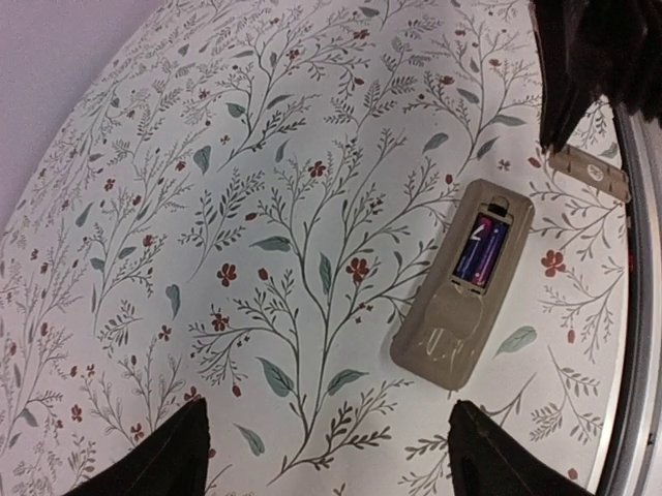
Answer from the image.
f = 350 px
Estimate how far from the lens the spot at 448,266 is.
[A] 198 centimeters [B] 92 centimeters [C] 42 centimeters [D] 20 centimeters
[D]
At what distance from the camera does the spot at 440,119 appear?
[A] 17 centimeters [B] 26 centimeters
[B]
Depth of the spot at 224,332 from the viewer?
[A] 104 centimeters [B] 49 centimeters [C] 23 centimeters
[C]
